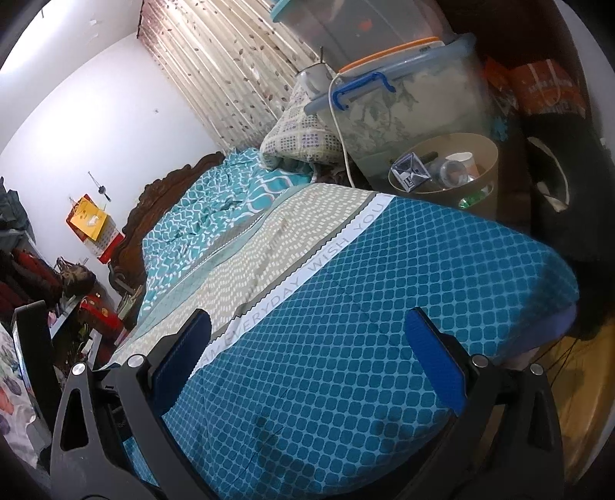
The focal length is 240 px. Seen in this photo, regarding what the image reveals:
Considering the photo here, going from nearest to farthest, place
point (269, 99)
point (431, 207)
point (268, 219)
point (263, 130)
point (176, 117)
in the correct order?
point (431, 207) → point (268, 219) → point (269, 99) → point (263, 130) → point (176, 117)

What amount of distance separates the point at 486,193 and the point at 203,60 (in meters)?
2.250

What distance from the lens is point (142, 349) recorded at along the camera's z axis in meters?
0.511

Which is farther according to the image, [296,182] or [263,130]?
[263,130]

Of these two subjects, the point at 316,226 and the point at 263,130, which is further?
the point at 263,130

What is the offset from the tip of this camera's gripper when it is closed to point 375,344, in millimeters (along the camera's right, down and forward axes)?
(59, 48, 62)

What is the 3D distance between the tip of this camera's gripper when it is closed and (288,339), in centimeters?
14.5

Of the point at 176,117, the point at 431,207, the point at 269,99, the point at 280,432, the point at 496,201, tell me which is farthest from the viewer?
the point at 176,117

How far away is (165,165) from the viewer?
2108 millimetres

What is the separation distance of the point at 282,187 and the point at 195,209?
4.467 feet

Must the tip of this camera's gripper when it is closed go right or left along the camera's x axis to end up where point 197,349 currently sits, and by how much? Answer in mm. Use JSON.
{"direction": "left", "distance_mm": 50}

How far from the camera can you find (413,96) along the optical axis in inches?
14.96

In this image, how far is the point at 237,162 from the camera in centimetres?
203.7

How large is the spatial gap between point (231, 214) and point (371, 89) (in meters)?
0.860

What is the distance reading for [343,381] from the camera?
0.180 m

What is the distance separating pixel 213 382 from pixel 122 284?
2378 millimetres

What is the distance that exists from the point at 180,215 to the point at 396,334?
216.0 cm

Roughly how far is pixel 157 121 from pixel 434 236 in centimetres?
285.1

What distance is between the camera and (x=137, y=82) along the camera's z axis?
171.1 cm

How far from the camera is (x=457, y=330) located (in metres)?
0.151

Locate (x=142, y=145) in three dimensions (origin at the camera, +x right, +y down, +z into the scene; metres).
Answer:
(-1.752, -1.093, 1.929)

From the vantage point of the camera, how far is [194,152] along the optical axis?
2.281m

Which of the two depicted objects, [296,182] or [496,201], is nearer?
[496,201]

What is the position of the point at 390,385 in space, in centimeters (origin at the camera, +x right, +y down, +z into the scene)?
(6.5, 10.7, 15.3)

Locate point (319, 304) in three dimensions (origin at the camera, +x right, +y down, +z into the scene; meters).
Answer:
(0.015, 0.066, 0.271)

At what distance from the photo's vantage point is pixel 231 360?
28.0 centimetres

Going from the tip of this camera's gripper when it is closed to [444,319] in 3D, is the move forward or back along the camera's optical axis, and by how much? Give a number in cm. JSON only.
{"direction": "forward", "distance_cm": 3.6}
